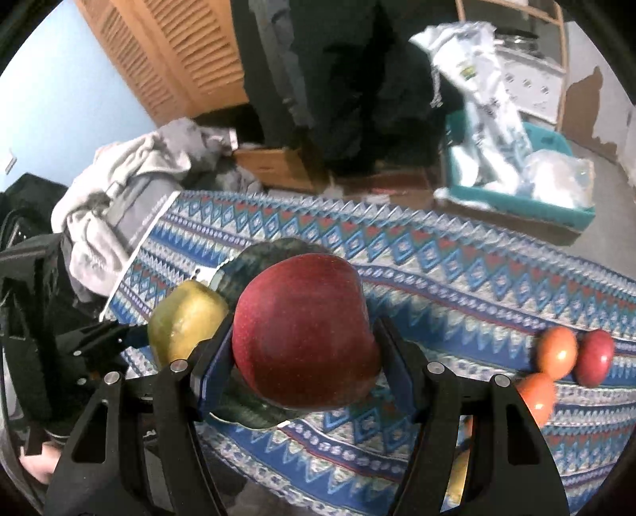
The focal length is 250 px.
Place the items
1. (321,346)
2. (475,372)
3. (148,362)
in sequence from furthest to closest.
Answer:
1. (148,362)
2. (475,372)
3. (321,346)

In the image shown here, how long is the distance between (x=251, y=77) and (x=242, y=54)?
0.071 meters

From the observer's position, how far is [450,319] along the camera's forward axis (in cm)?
23.8

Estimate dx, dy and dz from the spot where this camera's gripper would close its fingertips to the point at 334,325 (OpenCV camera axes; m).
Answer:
(0.008, -0.012, -0.044)

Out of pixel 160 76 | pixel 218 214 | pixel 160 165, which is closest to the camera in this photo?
pixel 218 214

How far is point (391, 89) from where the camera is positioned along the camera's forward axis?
16.53 inches

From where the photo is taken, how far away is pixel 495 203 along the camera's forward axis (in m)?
0.328

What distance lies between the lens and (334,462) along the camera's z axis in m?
0.183

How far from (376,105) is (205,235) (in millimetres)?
471

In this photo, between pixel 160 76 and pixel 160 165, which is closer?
pixel 160 165

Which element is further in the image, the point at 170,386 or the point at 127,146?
the point at 127,146

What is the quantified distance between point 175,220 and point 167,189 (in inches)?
5.82

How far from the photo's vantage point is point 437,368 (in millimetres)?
72

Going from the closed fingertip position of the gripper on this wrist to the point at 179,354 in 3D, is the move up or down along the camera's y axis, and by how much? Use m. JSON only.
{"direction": "down", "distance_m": 0.028}

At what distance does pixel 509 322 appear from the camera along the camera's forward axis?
0.701 ft

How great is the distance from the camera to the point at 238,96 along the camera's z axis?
620 mm

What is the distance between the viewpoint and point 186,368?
7.2 centimetres

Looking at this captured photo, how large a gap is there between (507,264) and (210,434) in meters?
0.440

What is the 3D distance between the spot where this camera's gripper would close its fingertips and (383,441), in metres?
0.177

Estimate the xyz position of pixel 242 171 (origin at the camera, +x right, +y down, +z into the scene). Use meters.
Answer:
(-0.265, -0.346, 0.933)

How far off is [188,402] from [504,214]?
495 millimetres

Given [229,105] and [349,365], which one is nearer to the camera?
[349,365]

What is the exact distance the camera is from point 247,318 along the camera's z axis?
9.4 cm

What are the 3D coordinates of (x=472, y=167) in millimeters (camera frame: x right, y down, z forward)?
(332, -180, 389)

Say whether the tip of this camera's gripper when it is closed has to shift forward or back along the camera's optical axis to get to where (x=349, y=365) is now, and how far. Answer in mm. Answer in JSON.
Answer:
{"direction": "back", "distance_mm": 44}

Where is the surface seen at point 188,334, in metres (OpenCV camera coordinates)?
(-0.077, 0.050, 0.141)

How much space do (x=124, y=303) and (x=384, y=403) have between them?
0.542m
